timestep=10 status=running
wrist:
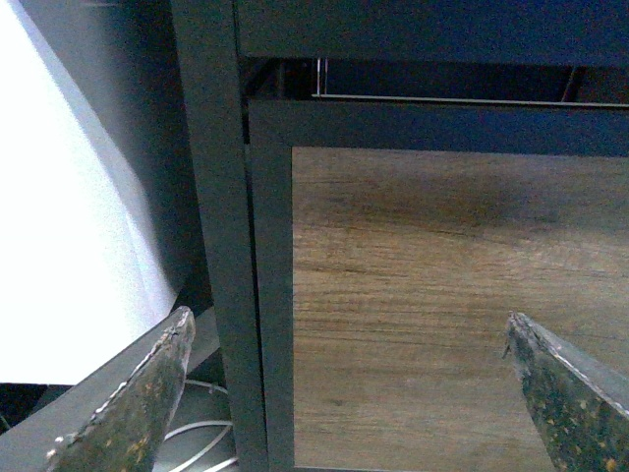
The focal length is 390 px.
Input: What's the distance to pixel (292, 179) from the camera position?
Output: It's roughly 23.9 centimetres from the lens.
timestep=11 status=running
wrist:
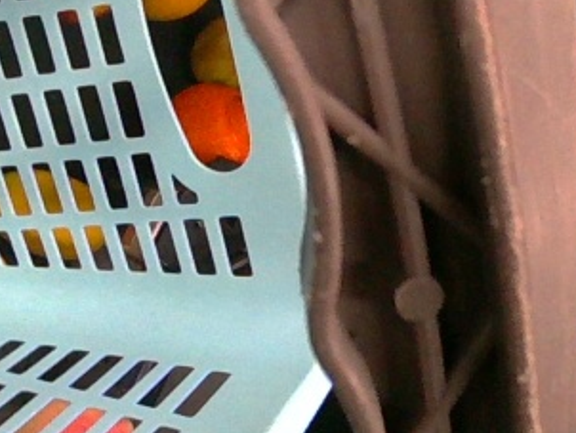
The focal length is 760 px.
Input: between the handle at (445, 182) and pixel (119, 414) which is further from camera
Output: The more distant is pixel (119, 414).
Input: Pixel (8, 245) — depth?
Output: Its depth is about 33.1 centimetres.
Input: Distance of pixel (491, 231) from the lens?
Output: About 6.4 centimetres.
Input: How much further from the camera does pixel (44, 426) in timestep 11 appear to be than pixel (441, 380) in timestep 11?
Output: Depth difference is 19.6 centimetres.
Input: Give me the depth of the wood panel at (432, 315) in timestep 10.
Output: Around 30.5 centimetres.
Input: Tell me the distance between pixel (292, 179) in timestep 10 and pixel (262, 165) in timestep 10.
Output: My estimate is 2.5 centimetres.
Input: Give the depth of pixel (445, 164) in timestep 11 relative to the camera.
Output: Maybe 6.6 centimetres.
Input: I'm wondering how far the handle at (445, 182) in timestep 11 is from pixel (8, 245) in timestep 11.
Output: Best guess: 29.4 centimetres.
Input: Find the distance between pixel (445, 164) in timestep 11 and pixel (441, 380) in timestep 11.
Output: roughly 1.9 centimetres
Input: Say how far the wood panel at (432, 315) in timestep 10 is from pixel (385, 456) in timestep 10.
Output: It comes to 21.6 centimetres.
